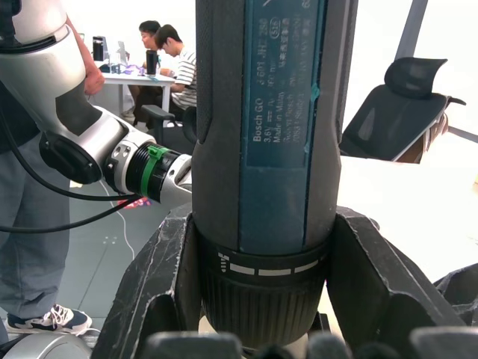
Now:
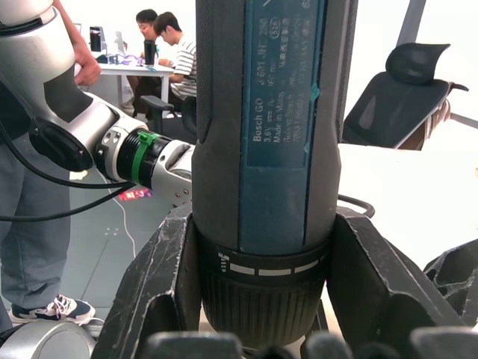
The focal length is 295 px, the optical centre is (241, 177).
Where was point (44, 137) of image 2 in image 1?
[54, 151]
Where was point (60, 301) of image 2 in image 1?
[56, 311]
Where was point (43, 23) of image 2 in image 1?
[57, 41]
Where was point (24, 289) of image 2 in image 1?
[20, 298]
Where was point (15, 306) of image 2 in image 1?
[11, 315]
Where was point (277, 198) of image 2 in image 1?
moved
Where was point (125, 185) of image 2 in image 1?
[131, 198]
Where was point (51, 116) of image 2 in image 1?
[61, 129]
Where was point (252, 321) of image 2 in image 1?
on the gripper
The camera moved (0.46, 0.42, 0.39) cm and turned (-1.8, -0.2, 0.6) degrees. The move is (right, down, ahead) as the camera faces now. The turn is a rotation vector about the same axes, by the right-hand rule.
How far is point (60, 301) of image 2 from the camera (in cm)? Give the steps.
Match in image 1: (56, 311)
Lens distortion: small
Without the rotation = (56, 311) rotated by (1.8, 0.2, -0.6) degrees = (61, 302)
Shift in x = 61 − 60 = 1 px, too small to triangulate
Estimated depth ≈ 92.8 cm
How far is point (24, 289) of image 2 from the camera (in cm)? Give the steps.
Match in image 1: (20, 298)
Lens distortion: too large to triangulate
Estimated depth ≈ 84.7 cm
